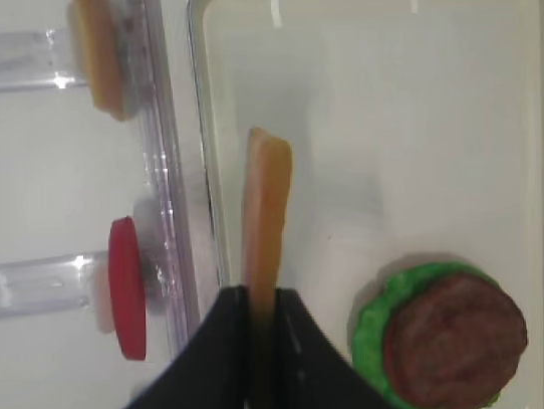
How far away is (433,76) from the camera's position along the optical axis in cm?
33.5

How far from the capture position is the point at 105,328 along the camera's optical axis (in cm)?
26.7

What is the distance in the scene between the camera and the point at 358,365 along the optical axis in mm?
331

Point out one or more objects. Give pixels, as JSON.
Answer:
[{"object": "cheese", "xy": [266, 203]}]

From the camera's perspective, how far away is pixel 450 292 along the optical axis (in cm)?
30.9

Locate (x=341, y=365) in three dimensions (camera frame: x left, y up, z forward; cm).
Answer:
(-1.2, -2.7, 8.4)

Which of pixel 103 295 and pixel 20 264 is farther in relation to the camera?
pixel 20 264

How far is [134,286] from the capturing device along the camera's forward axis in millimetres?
242

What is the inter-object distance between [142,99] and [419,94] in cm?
18.3

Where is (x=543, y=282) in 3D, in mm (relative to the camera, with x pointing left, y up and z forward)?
(-198, -57, 370)

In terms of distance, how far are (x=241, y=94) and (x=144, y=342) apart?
16.0 centimetres

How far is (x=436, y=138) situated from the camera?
341 mm

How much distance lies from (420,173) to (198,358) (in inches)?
11.25

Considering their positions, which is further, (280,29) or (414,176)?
(414,176)

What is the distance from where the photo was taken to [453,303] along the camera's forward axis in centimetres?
31.2

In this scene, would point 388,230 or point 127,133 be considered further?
point 388,230

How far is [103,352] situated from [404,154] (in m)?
0.239

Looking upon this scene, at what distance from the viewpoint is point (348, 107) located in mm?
328
